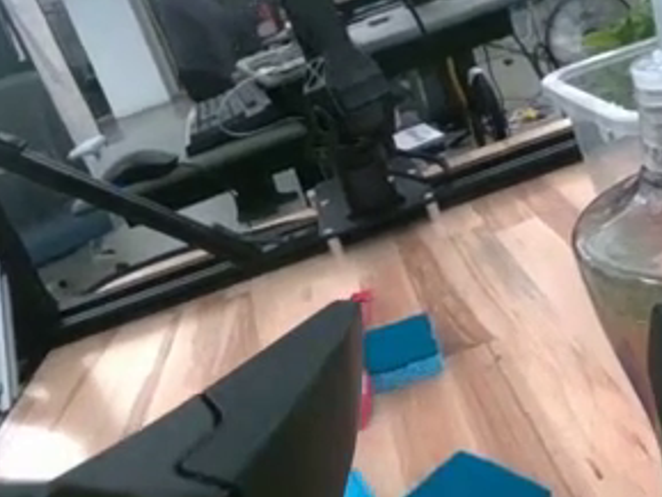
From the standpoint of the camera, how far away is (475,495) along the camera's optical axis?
0.38 metres

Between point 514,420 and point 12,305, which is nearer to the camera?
point 514,420

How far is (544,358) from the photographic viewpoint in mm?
484

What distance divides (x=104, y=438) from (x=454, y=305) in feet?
0.94

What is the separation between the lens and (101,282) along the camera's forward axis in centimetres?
88.5

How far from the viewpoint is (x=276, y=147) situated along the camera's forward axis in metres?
0.89

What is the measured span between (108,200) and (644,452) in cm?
61.7

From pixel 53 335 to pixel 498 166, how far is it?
494mm

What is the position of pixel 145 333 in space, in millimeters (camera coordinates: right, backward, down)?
(-173, -752, 80)

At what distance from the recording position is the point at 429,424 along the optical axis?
1.534 ft

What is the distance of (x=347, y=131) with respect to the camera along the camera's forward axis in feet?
2.48

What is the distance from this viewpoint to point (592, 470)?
1.246 ft

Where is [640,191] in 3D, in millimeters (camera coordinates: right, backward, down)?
(63, -144, -11)

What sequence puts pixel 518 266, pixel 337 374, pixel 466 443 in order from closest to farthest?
pixel 337 374, pixel 466 443, pixel 518 266

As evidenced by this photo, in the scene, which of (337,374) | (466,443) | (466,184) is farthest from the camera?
(466,184)

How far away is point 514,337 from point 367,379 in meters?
0.11

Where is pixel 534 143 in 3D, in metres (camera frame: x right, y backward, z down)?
(0.229, -0.805, -0.118)

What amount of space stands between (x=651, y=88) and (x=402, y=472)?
13.41 inches

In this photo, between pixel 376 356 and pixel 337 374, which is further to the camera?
pixel 376 356

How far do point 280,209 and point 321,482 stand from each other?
821 mm

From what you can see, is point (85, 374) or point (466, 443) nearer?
point (466, 443)

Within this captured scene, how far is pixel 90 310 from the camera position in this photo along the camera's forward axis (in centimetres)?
83.8

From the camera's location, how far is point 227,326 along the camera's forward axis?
70.3 cm
